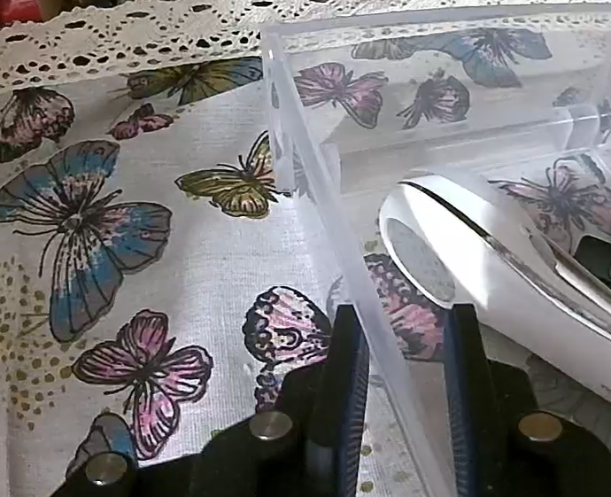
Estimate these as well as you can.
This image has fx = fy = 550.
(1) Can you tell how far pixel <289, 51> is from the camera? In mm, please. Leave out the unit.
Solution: 175
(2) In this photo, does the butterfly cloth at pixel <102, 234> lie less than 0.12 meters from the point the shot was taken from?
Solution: No
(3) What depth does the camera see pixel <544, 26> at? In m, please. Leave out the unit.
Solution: 0.188
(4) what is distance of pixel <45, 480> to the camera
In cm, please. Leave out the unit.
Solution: 15.7
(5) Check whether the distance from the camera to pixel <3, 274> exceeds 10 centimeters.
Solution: Yes
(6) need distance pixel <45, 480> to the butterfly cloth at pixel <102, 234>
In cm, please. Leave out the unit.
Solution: 10.1
